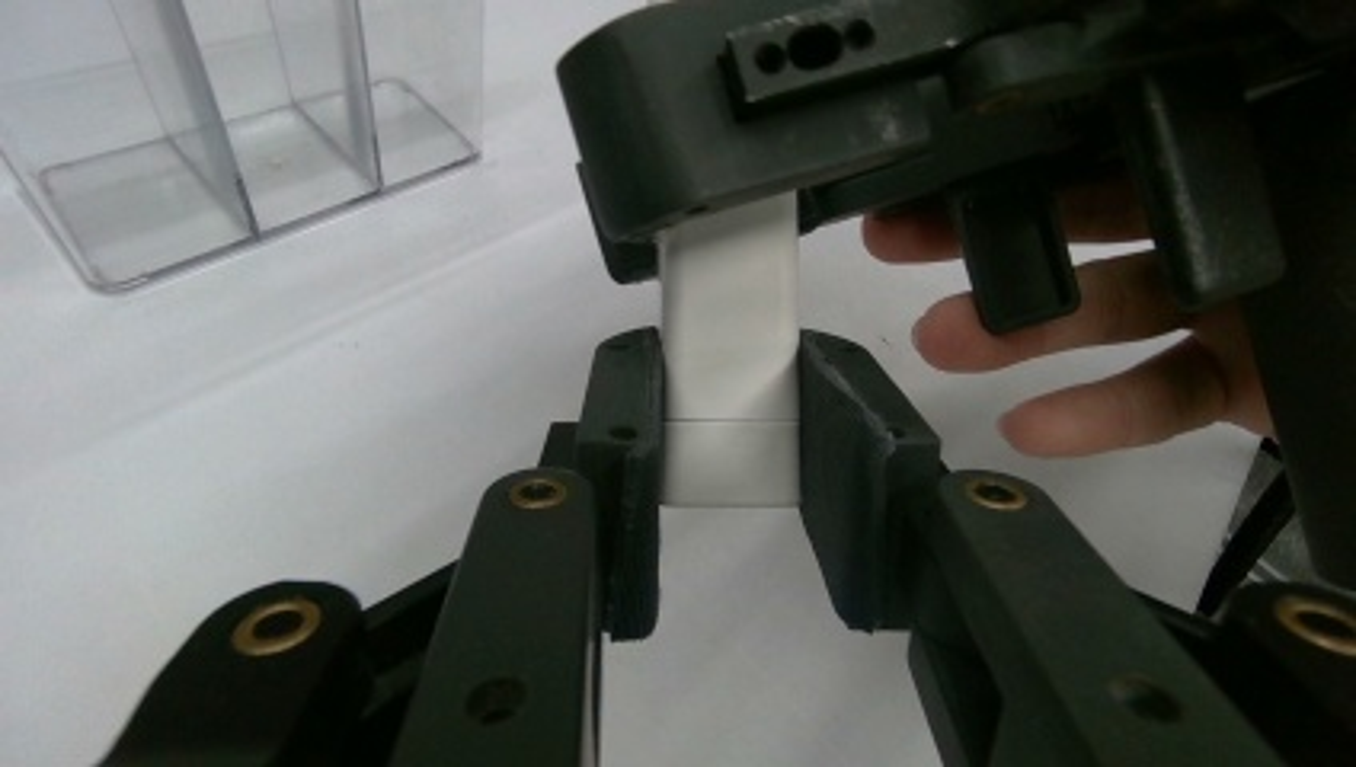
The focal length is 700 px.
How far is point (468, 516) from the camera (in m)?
0.174
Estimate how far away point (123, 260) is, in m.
0.184
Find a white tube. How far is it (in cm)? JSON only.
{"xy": [730, 385], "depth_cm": 10.2}
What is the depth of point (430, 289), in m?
0.214
